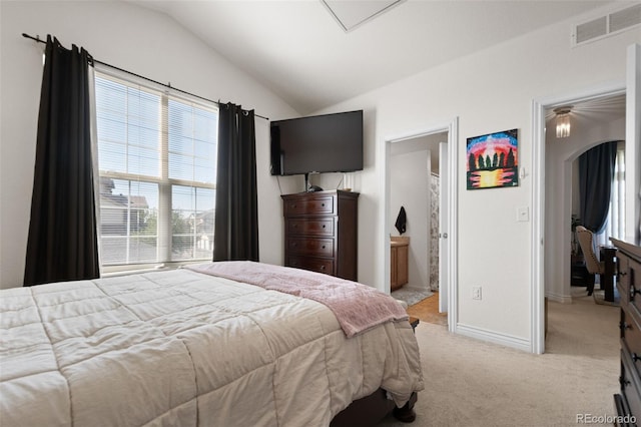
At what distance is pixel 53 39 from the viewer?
2.31 m

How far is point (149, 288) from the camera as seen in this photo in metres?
1.55

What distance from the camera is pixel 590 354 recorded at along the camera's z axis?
7.64ft

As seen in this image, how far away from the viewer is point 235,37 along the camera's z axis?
122 inches

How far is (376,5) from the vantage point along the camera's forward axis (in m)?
2.41

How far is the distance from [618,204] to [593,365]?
4.84 meters

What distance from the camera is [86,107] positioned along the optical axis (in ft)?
7.92

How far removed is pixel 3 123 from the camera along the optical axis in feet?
7.04

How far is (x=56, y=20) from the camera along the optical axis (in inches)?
92.9

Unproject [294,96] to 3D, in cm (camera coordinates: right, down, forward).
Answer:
(-33, -150, 391)

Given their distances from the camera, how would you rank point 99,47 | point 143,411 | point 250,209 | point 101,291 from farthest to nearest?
1. point 250,209
2. point 99,47
3. point 101,291
4. point 143,411

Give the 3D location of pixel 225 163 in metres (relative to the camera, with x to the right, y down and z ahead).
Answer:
(-1.03, -0.54, 3.31)

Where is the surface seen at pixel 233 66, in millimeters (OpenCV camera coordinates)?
(-1000, -1693, 3508)

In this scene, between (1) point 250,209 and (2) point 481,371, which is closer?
(2) point 481,371

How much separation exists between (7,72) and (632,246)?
146 inches

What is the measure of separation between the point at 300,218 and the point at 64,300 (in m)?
2.54

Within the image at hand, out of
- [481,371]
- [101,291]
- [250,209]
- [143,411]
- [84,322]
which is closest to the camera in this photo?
[143,411]

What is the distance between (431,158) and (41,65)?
471cm

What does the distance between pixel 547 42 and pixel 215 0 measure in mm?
2785

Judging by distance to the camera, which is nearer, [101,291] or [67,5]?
[101,291]

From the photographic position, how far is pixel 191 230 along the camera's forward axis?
321 cm

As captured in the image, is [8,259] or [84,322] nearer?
[84,322]

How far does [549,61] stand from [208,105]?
10.3 ft
